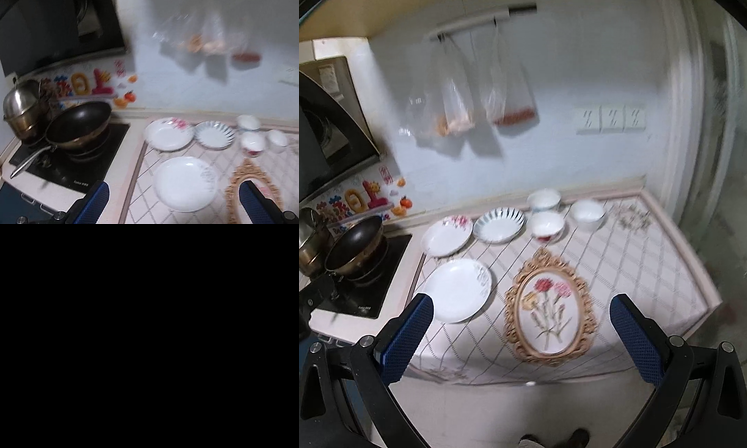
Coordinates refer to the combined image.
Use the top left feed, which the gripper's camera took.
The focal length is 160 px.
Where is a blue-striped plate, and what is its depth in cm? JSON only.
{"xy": [215, 134], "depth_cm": 68.2}
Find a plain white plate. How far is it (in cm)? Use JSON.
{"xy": [186, 183], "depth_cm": 49.7}
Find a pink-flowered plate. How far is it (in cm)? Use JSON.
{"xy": [169, 133], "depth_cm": 69.5}
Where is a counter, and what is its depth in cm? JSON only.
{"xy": [288, 187], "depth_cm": 45.0}
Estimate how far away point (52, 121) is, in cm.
55.7
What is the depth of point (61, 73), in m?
0.655
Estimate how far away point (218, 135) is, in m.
0.678
